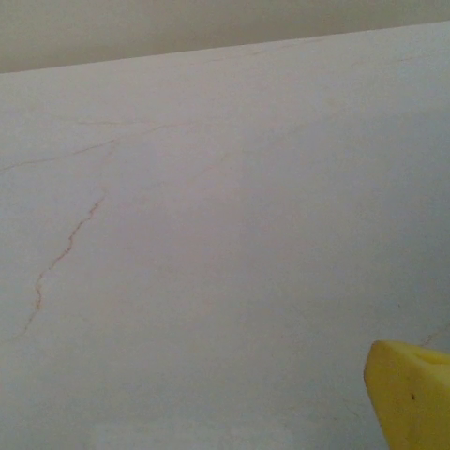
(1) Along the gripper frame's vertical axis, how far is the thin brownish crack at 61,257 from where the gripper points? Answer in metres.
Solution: 0.040 m down.
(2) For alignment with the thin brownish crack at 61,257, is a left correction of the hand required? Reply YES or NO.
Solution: YES.
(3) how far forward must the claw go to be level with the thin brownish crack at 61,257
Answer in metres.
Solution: 0.119 m.
